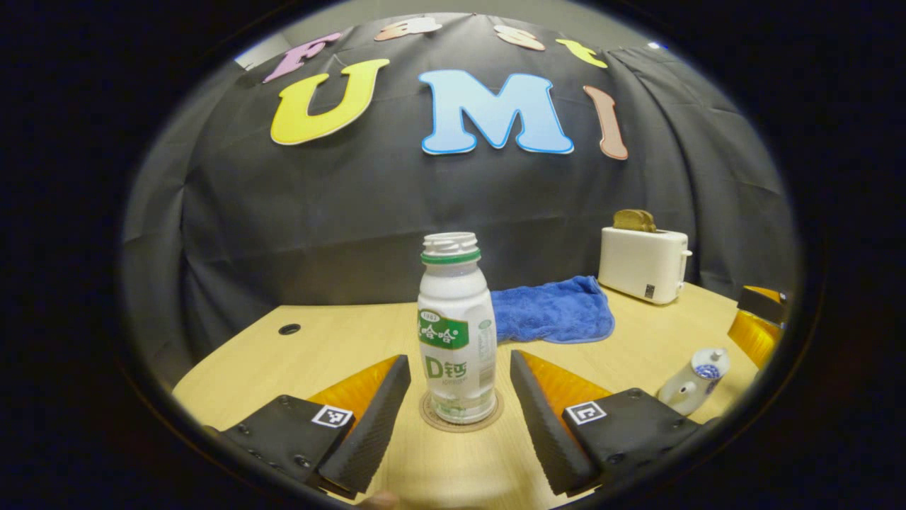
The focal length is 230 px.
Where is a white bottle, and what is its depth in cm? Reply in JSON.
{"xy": [456, 332], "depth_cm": 13.8}
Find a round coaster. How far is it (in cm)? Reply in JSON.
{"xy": [461, 428], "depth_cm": 16.8}
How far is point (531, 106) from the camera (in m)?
0.424
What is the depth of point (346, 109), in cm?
37.3
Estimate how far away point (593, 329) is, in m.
0.311
